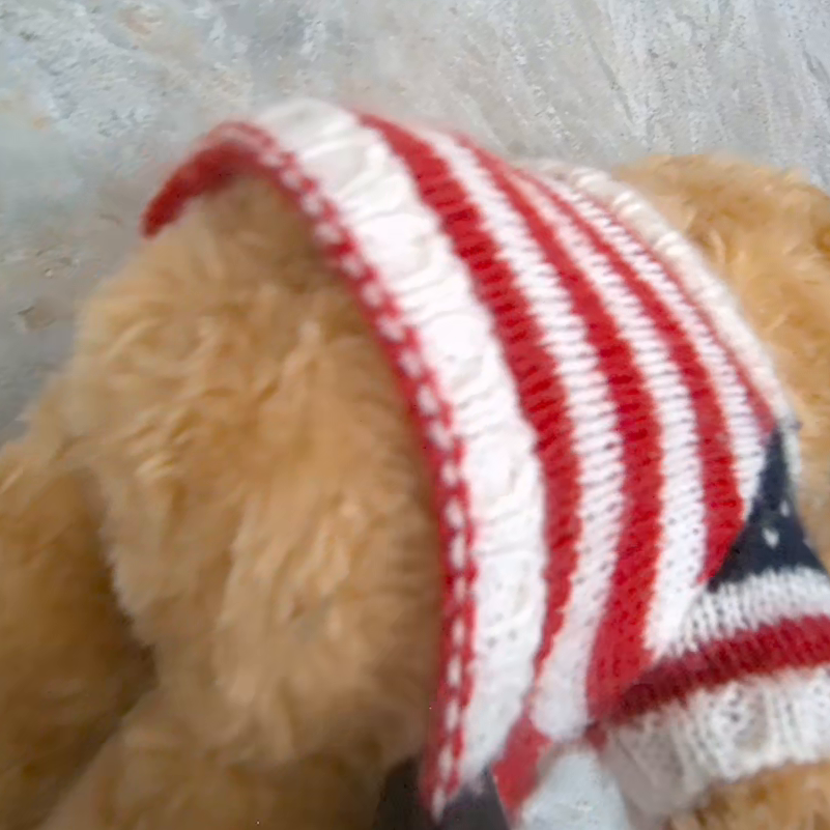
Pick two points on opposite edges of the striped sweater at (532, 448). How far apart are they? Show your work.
Actual span ~ 9.7 cm
Opposite edges: (369, 116), (702, 793)
Span in pixels = sqrt((702 - 369)**2 + (793 - 116)**2) = 754 px
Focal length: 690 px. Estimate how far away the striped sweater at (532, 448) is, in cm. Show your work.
Distance = focal length * actual span / span in pixels = 690 * 9.7 / 754 = 8.9 cm
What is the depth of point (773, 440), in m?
0.111
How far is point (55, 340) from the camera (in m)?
0.195
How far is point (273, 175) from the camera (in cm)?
8.6
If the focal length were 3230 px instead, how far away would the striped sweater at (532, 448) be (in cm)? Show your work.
Distance = focal length * actual span / span in pixels = 3230 * 9.7 / 754 = 41.6 cm
